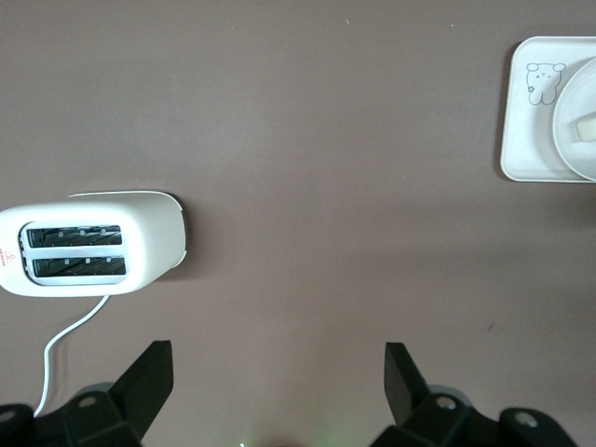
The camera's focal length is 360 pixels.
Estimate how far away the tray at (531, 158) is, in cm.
55.8
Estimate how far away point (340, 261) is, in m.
0.632
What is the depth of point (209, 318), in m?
0.658
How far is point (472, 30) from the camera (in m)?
0.561
